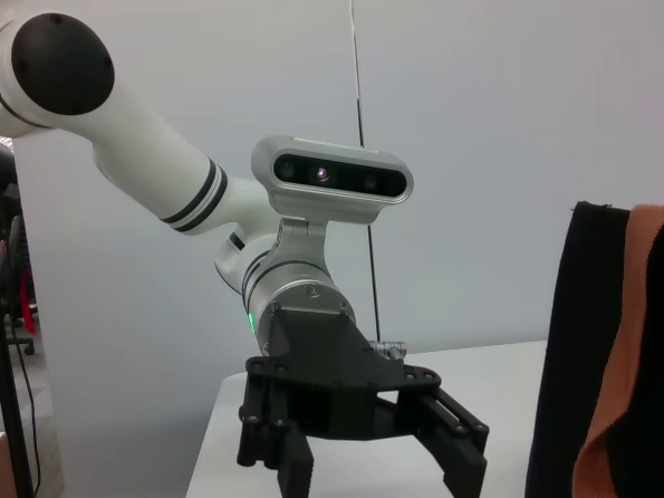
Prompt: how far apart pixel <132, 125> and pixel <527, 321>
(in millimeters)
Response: about 552 mm

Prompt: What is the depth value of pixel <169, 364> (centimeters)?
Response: about 82.3 cm

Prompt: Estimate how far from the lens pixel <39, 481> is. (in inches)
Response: about 74.5 in

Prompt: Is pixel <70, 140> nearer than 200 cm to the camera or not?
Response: yep

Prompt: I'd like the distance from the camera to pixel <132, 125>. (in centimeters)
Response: about 44.3 cm

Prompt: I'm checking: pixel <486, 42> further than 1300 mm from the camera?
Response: nope

